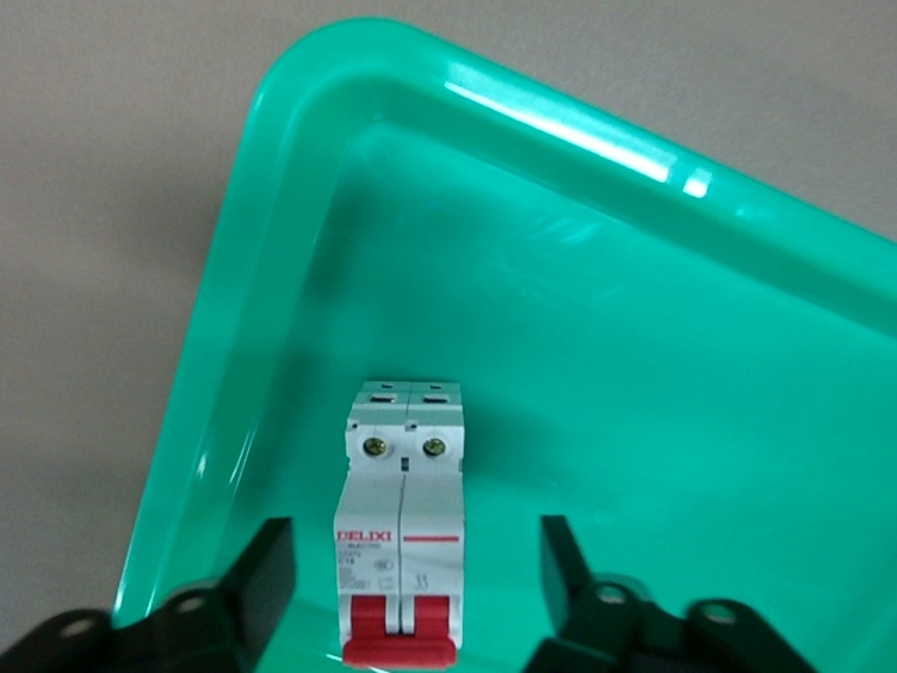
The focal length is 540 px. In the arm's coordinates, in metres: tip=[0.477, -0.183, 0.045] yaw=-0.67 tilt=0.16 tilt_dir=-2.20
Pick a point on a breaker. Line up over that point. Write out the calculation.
Breaker: pixel (404, 533)
Going straight down, the gripper lands at: (416, 536)
Offset right in the image ≈ -0.002 m
Offset up in the image ≈ 0.014 m
Image right, in the arm's axes = (cos(yaw), sin(yaw)) = (cos(-0.67), sin(-0.67)) = (0.784, -0.621)
Image up, in the arm's axes = (-sin(yaw), cos(yaw)) = (0.621, 0.784)
Move = offset right · image right + offset up · image up = -0.002 · (0.784, -0.621) + 0.014 · (0.621, 0.784) = (0.007, 0.012) m
Target = tip + move = (0.477, -0.183) + (0.007, 0.012) = (0.484, -0.171) m
Distance to move = √(0.007² + 0.012²) = 0.014 m
Lined up to begin with (within 0.02 m)? 0.014 < 0.02, so yes
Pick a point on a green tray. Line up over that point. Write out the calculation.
Green tray: pixel (631, 391)
Going straight down, the gripper lands at: (416, 536)
Offset right in the image ≈ 0.079 m
Offset up in the image ≈ 0.028 m
Image right, in the arm's axes = (cos(yaw), sin(yaw)) = (cos(-0.67), sin(-0.67)) = (0.784, -0.621)
Image up, in the arm's axes = (-sin(yaw), cos(yaw)) = (0.621, 0.784)
Move = offset right · image right + offset up · image up = 0.079 · (0.784, -0.621) + 0.028 · (0.621, 0.784) = (0.079, -0.027) m
Target = tip + move = (0.477, -0.183) + (0.079, -0.027) = (0.556, -0.210) m
Distance to move = √(0.079² + (-0.027)²) = 0.083 m
Lined up to begin with (within 0.02 m)? 0.083 ≥ 0.02, so no
